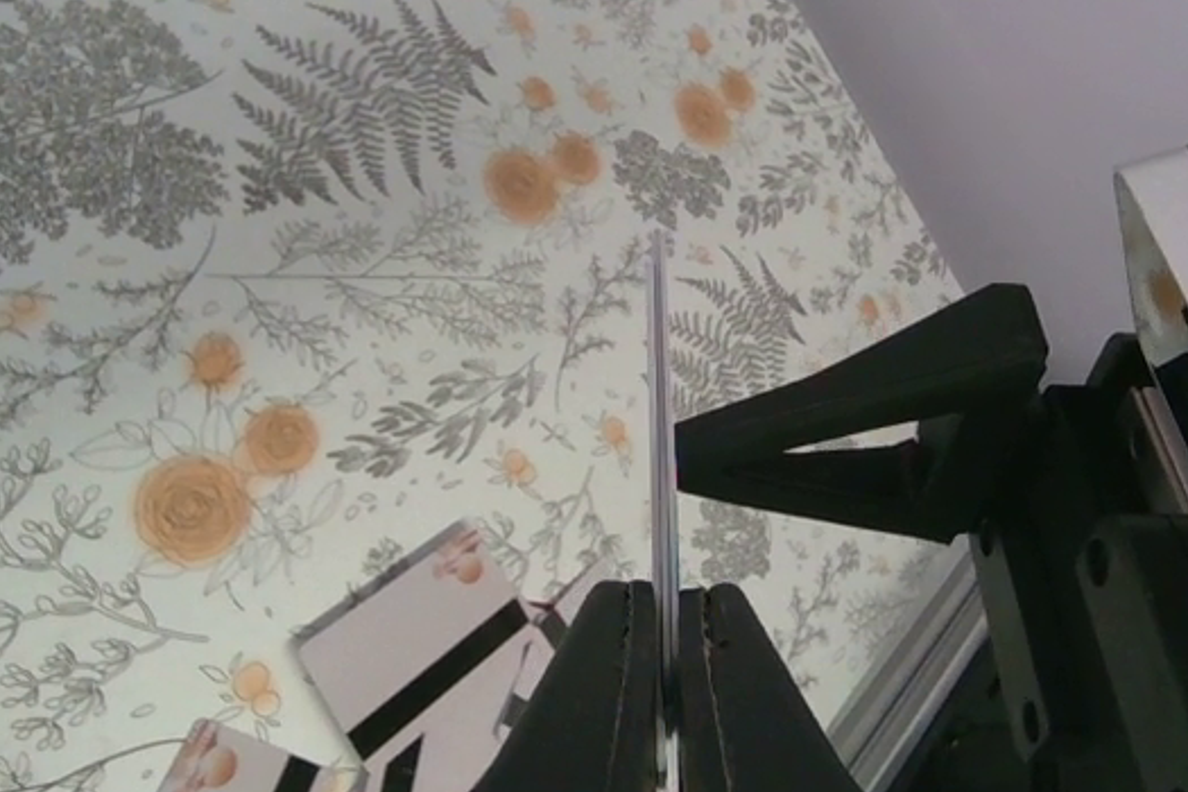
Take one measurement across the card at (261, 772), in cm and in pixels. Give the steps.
Actual size ≈ 5.4 cm
Opposite edges: (168, 772), (329, 772)
Apparent size = 329 - 168 = 161 px
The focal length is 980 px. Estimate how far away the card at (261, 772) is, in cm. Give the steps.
Depth = focal length * actual size / apparent size = 980 * 5.4 / 161 = 32.9 cm
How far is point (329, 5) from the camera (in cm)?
45.8
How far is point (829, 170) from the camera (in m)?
0.650
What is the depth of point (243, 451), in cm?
37.2
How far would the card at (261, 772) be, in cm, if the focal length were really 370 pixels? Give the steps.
Depth = focal length * actual size / apparent size = 370 * 5.4 / 161 = 12.4 cm
